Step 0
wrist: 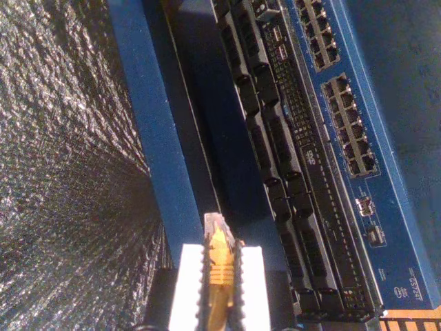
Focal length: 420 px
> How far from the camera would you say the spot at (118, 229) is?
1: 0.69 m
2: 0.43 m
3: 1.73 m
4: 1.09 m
2
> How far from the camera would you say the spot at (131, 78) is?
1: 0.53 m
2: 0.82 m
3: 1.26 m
1
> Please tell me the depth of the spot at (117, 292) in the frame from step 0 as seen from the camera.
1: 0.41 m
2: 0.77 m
1
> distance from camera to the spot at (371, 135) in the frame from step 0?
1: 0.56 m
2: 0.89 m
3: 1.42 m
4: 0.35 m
4
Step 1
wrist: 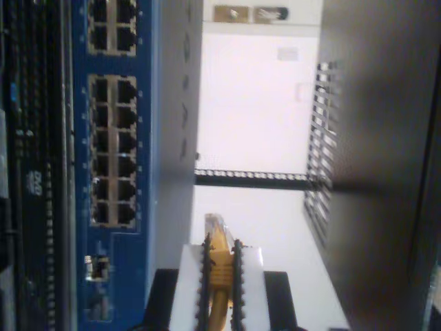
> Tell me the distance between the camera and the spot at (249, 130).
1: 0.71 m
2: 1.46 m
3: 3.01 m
3
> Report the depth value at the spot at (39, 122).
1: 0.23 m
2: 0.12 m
1
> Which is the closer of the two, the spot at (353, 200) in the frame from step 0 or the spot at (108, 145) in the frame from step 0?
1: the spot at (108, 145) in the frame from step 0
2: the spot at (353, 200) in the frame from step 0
2
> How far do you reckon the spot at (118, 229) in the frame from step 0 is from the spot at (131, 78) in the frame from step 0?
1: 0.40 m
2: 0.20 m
2
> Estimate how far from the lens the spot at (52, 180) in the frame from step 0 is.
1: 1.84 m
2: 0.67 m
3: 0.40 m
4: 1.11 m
3
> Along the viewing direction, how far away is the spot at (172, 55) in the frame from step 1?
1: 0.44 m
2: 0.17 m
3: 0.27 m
3
